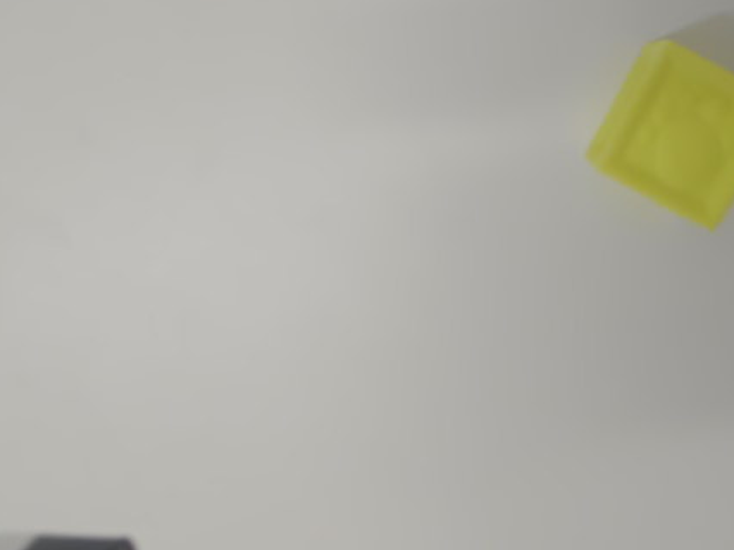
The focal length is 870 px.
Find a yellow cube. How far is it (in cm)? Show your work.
Pixel: (688, 130)
Endpoints: (651, 196), (721, 68)
Size in the image = sqrt((721 - 651)**2 + (196 - 68)**2) = 146 px
Actual size ~ 5.3 cm
Distance = focal length * actual size / size in the image = 870 * 5.3 / 146 = 31.6 cm
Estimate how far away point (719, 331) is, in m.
0.410
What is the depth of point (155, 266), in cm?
40.4
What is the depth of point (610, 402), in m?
0.420
